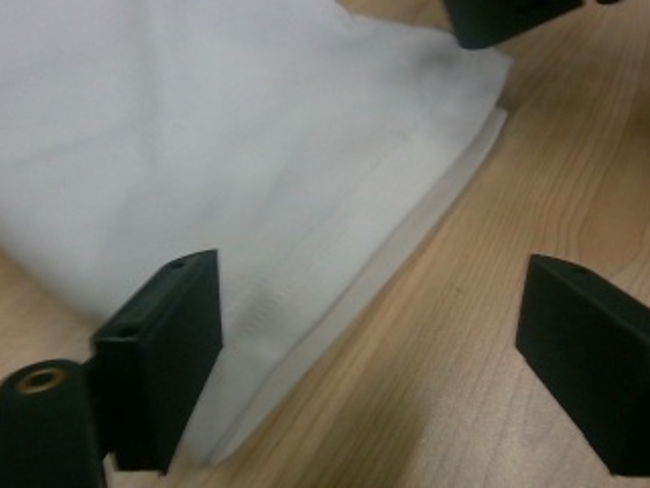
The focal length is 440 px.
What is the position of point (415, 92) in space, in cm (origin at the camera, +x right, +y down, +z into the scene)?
(3.6, -6.0, 17.3)

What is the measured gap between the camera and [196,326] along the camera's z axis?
0.265 feet

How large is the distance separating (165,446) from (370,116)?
0.129 meters

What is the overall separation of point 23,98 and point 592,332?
170 mm

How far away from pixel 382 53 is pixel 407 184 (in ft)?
0.220

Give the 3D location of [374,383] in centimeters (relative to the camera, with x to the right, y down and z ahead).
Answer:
(1.4, 4.0, 12.8)

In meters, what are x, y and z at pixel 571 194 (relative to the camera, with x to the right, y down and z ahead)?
(0.099, -0.020, 0.176)

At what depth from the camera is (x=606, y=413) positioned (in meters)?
0.072

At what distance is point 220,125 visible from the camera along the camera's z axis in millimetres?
150

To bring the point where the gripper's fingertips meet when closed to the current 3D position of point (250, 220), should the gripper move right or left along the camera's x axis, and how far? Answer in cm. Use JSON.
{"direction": "left", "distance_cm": 3.2}

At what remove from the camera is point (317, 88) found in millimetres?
167

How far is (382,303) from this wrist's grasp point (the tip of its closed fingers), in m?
0.032

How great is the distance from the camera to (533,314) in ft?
0.304

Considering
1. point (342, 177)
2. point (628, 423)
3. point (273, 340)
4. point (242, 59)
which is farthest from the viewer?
point (242, 59)

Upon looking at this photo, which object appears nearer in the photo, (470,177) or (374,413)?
(374,413)

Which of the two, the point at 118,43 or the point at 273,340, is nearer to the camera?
the point at 273,340

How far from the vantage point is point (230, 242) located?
0.402ft

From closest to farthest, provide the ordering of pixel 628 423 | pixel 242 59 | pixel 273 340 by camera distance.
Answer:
pixel 628 423 < pixel 273 340 < pixel 242 59

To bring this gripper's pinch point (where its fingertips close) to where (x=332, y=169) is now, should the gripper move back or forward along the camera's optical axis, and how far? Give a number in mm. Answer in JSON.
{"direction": "forward", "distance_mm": 33}

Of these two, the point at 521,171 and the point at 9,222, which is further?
the point at 521,171

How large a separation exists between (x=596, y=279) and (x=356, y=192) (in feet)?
0.248

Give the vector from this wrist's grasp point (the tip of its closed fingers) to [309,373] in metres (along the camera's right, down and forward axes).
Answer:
(-0.015, 0.031, 0.016)

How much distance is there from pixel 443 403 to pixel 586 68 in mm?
195

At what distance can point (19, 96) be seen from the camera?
5.57 inches

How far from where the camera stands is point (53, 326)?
0.128 metres

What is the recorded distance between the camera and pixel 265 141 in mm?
149

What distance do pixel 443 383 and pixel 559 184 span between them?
10.2 centimetres
